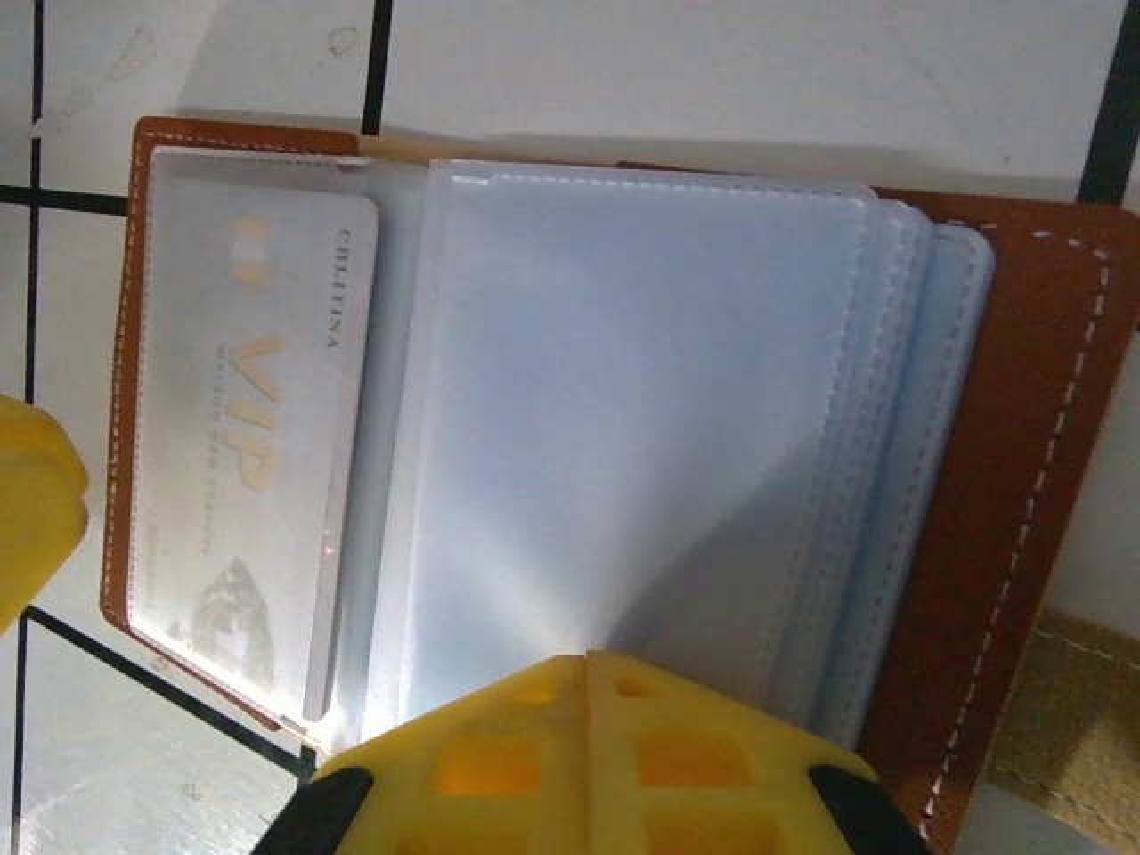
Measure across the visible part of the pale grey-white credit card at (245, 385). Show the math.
Real size ≈ 8.7 cm
Edges: (216, 678), (266, 189)
Apparent size = √((266 − 216)² + (678 − 189)²) = 492 px
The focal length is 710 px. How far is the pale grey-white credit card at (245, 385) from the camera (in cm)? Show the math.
Depth = focal length × real size ÷ apparent size = 710 × 8.7 ÷ 492 = 12.6 cm
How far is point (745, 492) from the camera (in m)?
0.079
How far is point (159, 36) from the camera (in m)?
0.136
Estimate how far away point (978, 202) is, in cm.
7.2
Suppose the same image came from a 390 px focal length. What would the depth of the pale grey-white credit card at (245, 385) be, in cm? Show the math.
Depth = focal length × real size ÷ apparent size = 390 × 8.7 ÷ 492 = 6.9 cm
